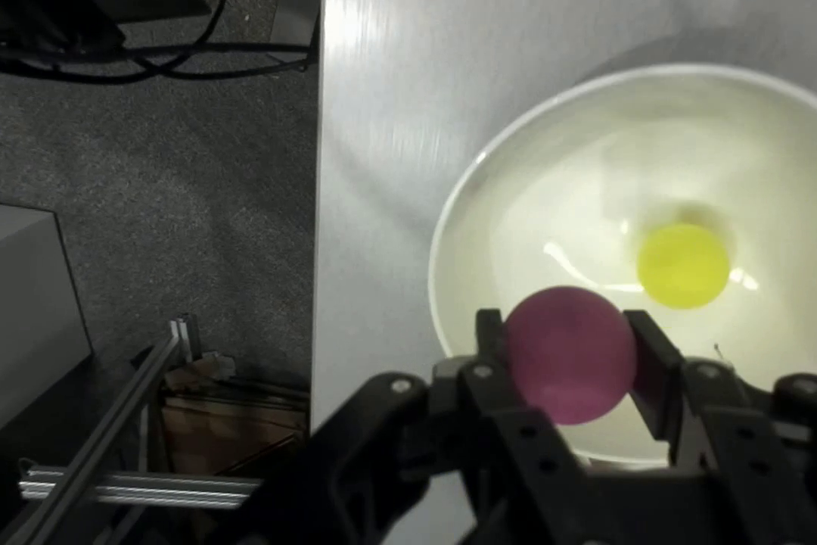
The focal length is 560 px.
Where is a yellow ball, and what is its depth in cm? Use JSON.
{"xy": [683, 266], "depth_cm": 24.8}
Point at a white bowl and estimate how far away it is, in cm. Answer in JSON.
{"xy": [810, 227], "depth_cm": 22.8}
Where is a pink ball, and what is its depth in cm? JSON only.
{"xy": [570, 371], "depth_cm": 14.9}
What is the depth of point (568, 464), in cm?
9.0
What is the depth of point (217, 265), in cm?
128.1
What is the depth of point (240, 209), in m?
1.20
